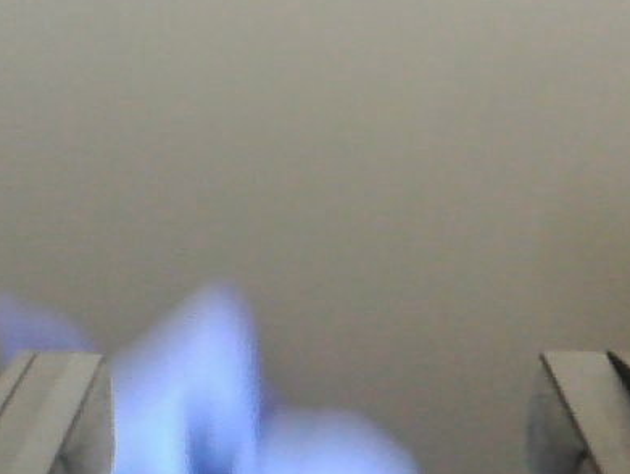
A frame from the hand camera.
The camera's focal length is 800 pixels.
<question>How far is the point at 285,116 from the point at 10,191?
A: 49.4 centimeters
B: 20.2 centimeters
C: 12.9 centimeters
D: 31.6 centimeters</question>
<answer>C</answer>
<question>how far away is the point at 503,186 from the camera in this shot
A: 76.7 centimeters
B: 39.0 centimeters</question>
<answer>B</answer>
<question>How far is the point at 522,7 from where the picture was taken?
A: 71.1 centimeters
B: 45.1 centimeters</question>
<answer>B</answer>
